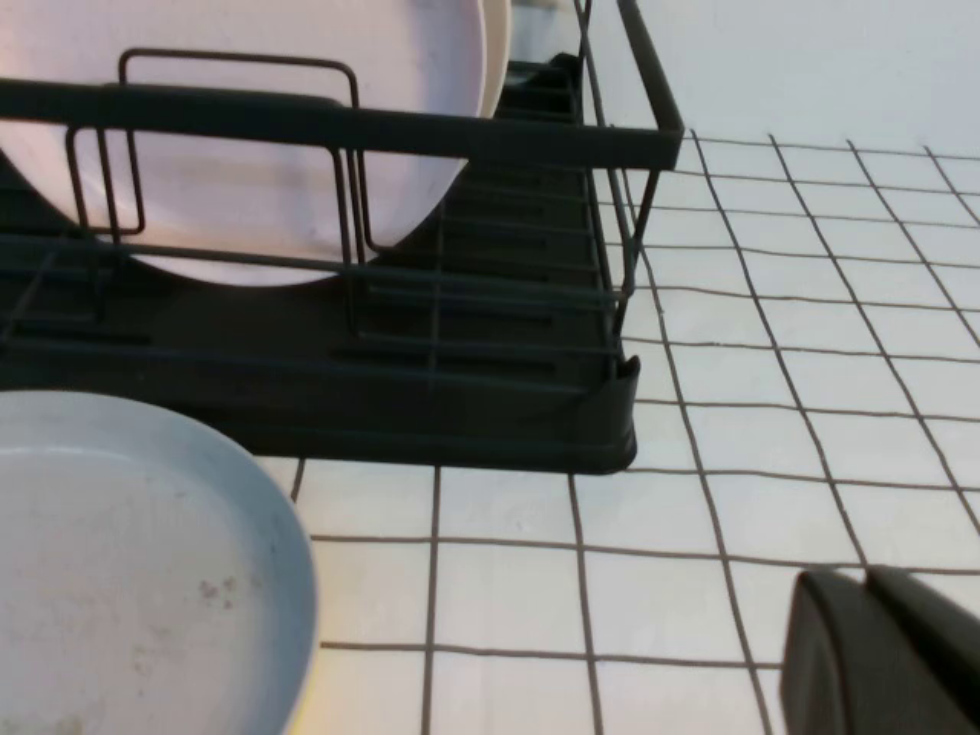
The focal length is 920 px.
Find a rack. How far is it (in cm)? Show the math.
Pixel: (464, 348)
Opposite edges: (341, 65), (341, 457)
Size in the image = 457 − 65 = 392 px
True size ≈ 15.7 cm
Depth = focal length × true size / size in the image = 920 × 15.7 / 392 = 36.8 cm
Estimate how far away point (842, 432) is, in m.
0.40
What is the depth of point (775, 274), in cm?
48.4
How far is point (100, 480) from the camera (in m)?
0.33
